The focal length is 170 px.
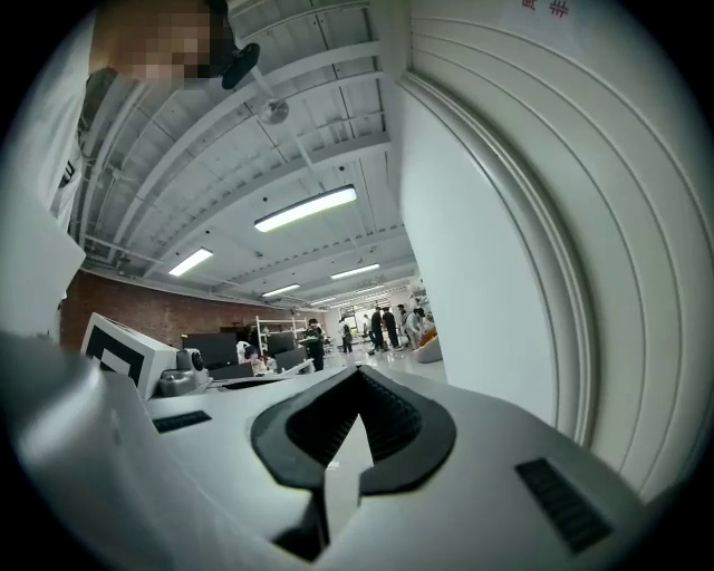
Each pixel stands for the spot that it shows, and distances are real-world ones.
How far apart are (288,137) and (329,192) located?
0.678 meters

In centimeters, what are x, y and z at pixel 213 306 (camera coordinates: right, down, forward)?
(-364.2, 52.9, 344.2)

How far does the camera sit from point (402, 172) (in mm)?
1334

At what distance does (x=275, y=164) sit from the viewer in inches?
57.25

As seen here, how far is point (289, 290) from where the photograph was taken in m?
3.776

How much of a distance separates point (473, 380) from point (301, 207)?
2.143 metres

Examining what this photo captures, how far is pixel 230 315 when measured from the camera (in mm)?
3552

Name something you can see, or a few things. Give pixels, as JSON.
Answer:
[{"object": "door", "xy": [579, 201]}]

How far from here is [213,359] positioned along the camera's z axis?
1.480 meters

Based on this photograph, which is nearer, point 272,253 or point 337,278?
point 272,253

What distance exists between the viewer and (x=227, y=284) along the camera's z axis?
134.39 inches

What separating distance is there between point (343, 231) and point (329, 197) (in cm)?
140.3

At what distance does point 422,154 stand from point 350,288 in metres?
3.197

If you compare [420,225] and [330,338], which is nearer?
[420,225]

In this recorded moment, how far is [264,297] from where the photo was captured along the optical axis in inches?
147.57

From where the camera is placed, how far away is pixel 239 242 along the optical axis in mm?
2465

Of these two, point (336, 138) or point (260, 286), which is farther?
point (260, 286)

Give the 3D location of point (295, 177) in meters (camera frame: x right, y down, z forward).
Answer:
(-0.665, -1.123, 1.525)
